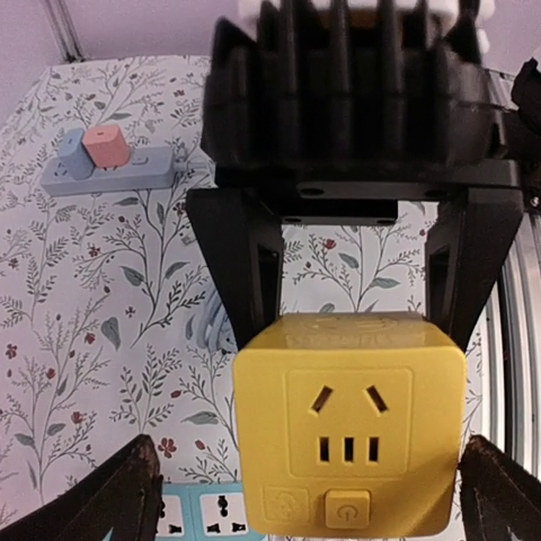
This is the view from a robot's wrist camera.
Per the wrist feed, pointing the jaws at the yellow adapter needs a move up.
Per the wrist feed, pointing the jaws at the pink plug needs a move up.
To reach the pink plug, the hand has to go left.
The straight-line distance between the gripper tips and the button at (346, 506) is 16 millimeters.
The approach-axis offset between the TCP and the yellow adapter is 5 millimeters.
